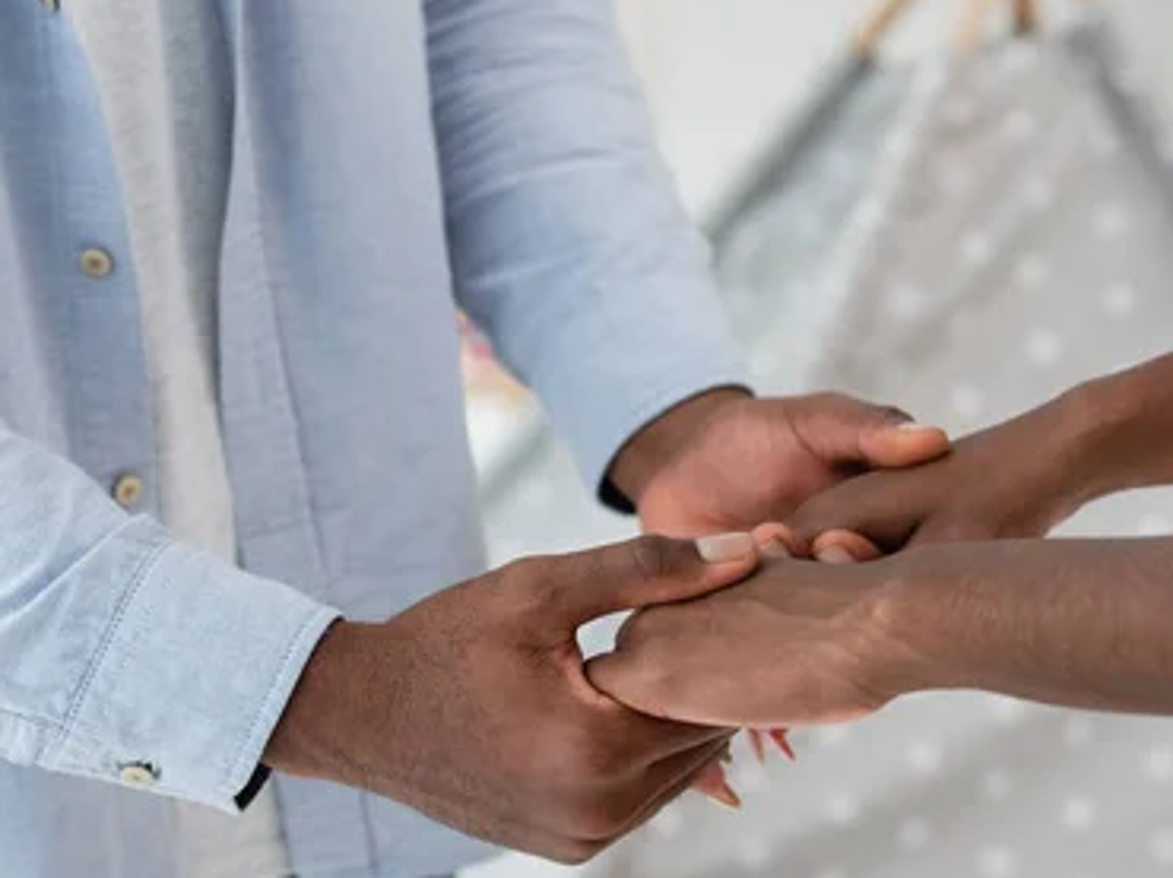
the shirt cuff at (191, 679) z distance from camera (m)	1.41
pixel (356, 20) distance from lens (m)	1.55
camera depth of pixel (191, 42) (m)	1.53
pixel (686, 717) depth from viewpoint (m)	1.46
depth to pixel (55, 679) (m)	1.41
